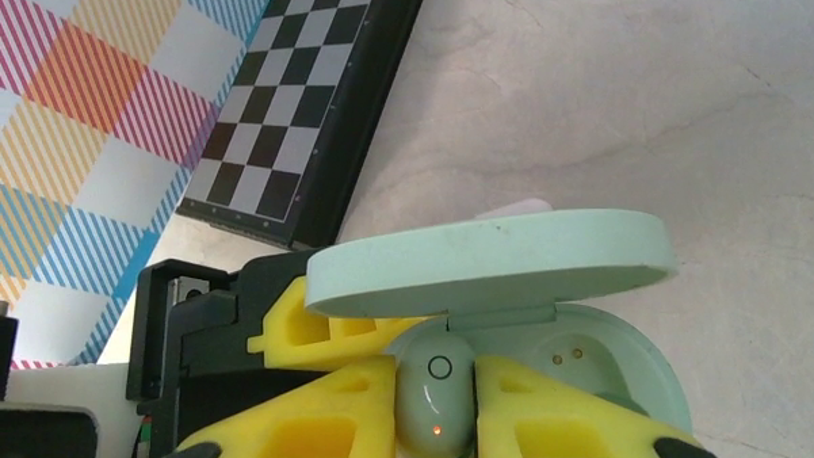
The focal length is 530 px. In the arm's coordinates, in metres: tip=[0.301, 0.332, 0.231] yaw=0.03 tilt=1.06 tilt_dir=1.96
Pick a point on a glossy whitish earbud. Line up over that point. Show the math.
Glossy whitish earbud: pixel (436, 388)
Spot straight below the gripper: (675, 438)
Error right in the image ≈ 0.008 m (measured in the arm's xy plane; from this camera angle, the point appears left of the landing spot)
Error up in the image ≈ -0.002 m
Image right, in the arm's axes = (cos(yaw), sin(yaw)) = (cos(0.03), sin(0.03)) = (1.000, 0.030)
Image up, in the arm's axes = (-sin(yaw), cos(yaw)) = (-0.030, 1.000)
Move = error right × image right + error up × image up = 0.008 × (1.000, 0.030) + (-0.002) × (-0.030, 1.000) = (0.008, -0.002) m
Goal = tip + move = (0.301, 0.332) + (0.008, -0.002) = (0.309, 0.330) m
Length of the move = √(0.008² + (-0.002)²) = 0.008 m
Already lined up (within 0.02 m)? 0.008 < 0.02, so yes
